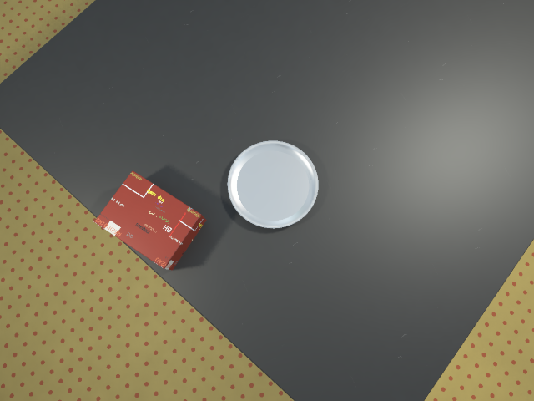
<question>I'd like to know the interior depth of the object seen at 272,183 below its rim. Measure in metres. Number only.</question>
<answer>0.012</answer>
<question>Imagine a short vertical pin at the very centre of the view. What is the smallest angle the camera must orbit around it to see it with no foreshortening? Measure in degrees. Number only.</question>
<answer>77</answer>
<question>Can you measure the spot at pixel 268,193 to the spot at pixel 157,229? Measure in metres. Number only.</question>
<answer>0.196</answer>
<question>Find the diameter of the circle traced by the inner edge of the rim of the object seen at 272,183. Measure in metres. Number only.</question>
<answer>0.155</answer>
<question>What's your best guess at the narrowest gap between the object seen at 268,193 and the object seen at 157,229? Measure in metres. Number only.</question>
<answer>0.052</answer>
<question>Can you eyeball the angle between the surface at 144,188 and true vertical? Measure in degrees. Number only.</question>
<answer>90</answer>
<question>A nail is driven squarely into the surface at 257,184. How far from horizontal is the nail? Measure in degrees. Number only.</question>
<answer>90</answer>
